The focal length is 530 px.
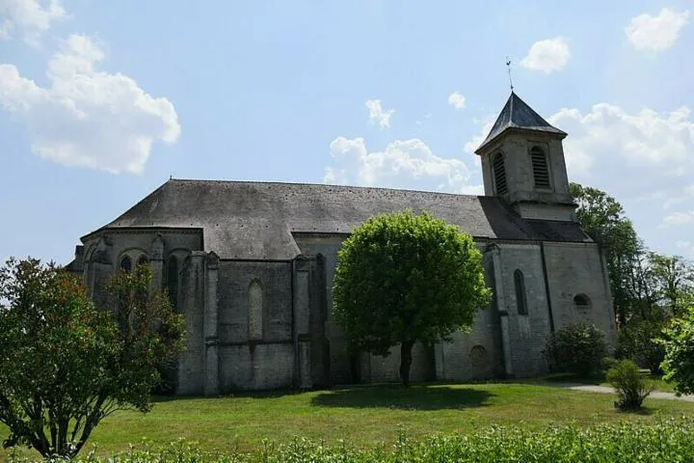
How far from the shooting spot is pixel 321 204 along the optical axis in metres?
31.6

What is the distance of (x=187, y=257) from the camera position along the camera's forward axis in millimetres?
26188

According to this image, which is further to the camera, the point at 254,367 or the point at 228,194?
the point at 228,194

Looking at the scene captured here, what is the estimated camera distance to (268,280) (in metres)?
26.4

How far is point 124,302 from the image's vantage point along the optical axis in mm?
11539

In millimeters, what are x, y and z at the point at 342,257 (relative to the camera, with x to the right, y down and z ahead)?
(-206, 1216, 25344)

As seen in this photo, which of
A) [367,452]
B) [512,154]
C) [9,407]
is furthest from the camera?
[512,154]

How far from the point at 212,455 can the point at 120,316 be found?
387 centimetres

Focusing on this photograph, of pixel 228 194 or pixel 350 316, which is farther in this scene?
pixel 228 194

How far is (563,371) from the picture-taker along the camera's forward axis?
99.9 ft

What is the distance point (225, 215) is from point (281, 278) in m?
5.17

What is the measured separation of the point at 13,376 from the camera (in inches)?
332

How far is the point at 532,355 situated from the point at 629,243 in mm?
18757

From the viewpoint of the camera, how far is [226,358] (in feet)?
81.7

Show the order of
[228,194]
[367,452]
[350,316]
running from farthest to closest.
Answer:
[228,194], [350,316], [367,452]

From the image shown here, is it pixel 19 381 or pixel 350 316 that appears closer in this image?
pixel 19 381

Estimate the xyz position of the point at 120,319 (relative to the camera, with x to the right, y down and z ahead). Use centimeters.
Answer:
(-463, 181, 1091)

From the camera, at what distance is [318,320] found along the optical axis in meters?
26.5

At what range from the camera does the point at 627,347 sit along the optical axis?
29797 mm

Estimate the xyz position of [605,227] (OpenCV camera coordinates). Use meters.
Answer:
(21.36, -0.36, 43.94)

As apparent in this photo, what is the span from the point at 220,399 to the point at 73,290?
529 inches

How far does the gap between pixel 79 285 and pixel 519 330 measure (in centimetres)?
2570

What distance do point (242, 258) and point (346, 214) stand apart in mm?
7474
